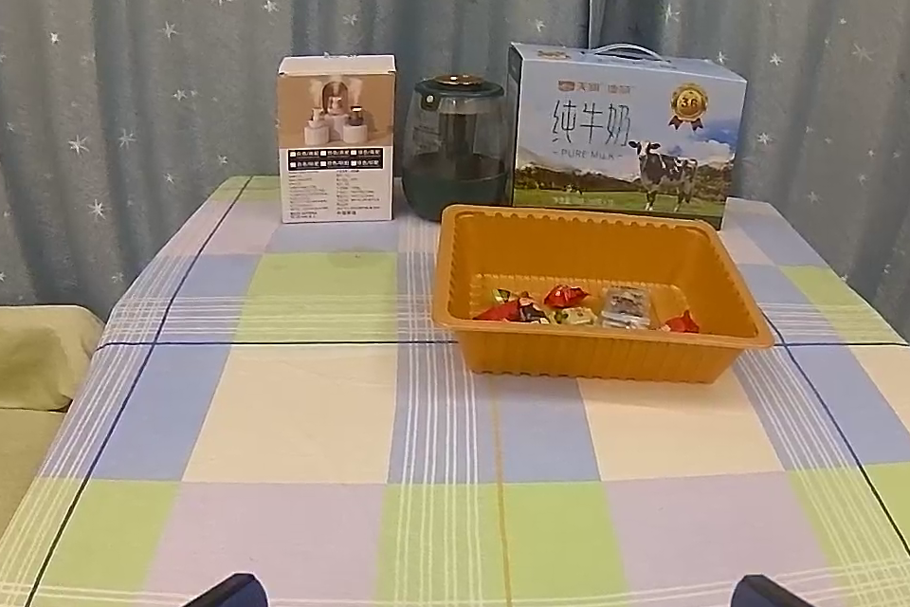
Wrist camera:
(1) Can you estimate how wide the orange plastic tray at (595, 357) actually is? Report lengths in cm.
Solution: 27.2cm.
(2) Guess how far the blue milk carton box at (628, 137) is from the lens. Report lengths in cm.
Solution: 78.0cm.
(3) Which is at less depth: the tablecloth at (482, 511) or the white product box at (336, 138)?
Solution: The tablecloth.
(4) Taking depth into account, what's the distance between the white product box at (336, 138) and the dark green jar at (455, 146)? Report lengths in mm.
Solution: 136mm.
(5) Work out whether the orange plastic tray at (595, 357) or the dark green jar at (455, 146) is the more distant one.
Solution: The dark green jar.
